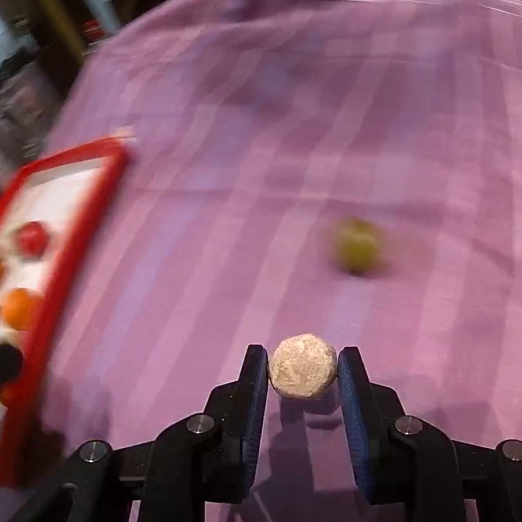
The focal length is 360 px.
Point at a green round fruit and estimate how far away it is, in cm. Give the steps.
Location: (354, 242)
Endpoints: (357, 218), (357, 275)
Apparent size = 275 − 218 = 57 px
True size ≈ 2.8 cm
Depth = focal length × true size / apparent size = 360 × 2.8 / 57 = 17.7 cm
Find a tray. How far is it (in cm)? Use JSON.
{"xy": [95, 153], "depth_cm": 29.4}
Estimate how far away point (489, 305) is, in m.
0.151
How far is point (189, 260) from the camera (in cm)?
21.2
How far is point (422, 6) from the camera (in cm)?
32.1
